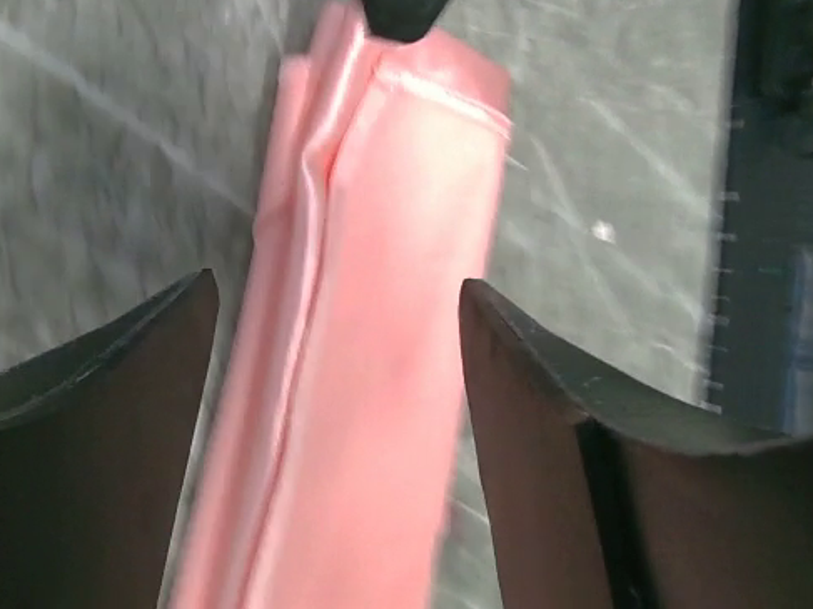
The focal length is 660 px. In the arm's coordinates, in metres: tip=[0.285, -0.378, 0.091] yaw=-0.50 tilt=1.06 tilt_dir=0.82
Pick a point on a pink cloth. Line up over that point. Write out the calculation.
Pink cloth: pixel (328, 463)
Where the gripper would land: (264, 293)
Error right in the image ≈ 0.022 m
Error up in the image ≈ -0.053 m
Image right, in the arm's axes = (cos(yaw), sin(yaw)) = (cos(-0.50), sin(-0.50)) = (0.878, -0.479)
Image up, in the arm's axes = (-sin(yaw), cos(yaw)) = (0.479, 0.878)
Move = error right × image right + error up × image up = 0.022 × (0.878, -0.479) + (-0.053) × (0.479, 0.878) = (-0.006, -0.057) m
Target = tip + move = (0.285, -0.378) + (-0.006, -0.057) = (0.279, -0.435) m
Distance to move = √((-0.006)² + (-0.057)²) = 0.057 m
Lined up already (within 0.02 m)? 0.057 ≥ 0.02, so no
